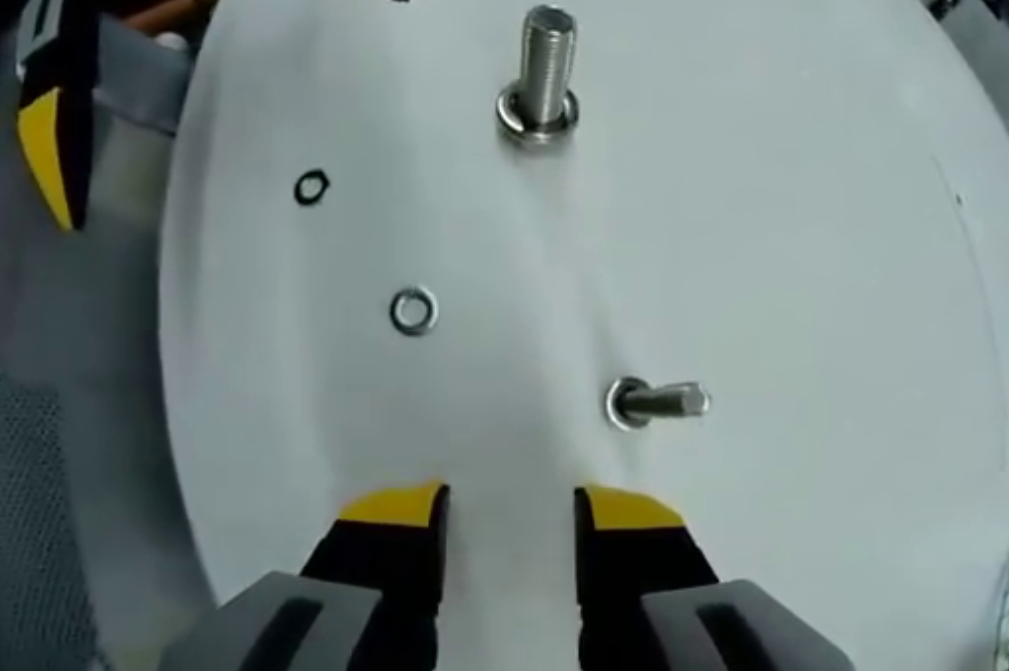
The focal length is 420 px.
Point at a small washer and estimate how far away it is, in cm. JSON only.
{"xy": [409, 298], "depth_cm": 16.3}
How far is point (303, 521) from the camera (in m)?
0.142
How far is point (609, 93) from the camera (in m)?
0.188
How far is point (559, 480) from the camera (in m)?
0.147
